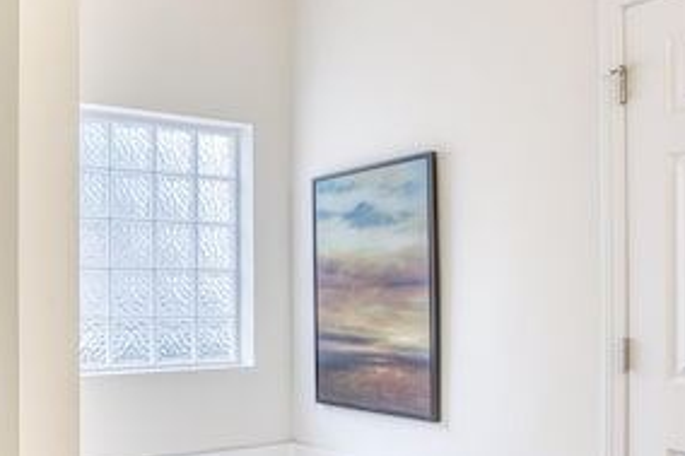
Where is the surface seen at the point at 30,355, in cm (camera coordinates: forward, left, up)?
(148, 68, -28)

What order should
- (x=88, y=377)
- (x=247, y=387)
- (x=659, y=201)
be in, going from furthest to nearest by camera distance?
(x=247, y=387) → (x=88, y=377) → (x=659, y=201)

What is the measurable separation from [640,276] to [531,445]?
63 centimetres

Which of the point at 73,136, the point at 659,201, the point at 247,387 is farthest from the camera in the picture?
the point at 247,387

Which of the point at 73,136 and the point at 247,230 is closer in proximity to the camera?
the point at 73,136

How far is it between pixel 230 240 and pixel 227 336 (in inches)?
17.4

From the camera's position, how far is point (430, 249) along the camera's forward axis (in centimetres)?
281

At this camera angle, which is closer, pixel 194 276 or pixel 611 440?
pixel 611 440

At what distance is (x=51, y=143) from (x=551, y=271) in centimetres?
161

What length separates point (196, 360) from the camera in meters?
3.11

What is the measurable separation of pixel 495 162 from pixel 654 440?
1.01 meters

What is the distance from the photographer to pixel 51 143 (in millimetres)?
1567

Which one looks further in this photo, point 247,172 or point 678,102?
point 247,172

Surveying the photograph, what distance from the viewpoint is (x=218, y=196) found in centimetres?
328

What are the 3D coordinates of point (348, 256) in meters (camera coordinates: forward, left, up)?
(3.10, -0.01, -0.13)

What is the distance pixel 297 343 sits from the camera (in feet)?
11.0

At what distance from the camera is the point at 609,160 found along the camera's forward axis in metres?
2.34

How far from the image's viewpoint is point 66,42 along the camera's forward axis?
162 cm

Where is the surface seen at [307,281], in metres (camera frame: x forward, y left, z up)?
(3.32, 0.17, -0.25)

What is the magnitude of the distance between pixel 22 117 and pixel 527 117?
5.45ft

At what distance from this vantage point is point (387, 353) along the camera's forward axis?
9.59 ft

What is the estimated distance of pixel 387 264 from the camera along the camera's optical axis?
2958 mm

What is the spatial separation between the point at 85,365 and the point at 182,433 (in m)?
0.51
